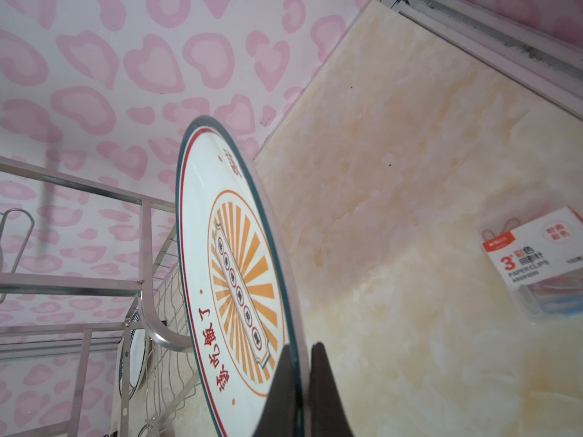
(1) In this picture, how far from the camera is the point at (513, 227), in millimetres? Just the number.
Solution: 174
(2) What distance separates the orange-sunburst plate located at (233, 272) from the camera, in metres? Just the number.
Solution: 0.168
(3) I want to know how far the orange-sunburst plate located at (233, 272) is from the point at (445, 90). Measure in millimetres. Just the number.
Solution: 252
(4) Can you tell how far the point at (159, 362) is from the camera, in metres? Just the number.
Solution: 0.563
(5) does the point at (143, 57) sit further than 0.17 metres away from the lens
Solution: Yes
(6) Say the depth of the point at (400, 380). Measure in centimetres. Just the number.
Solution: 20.6
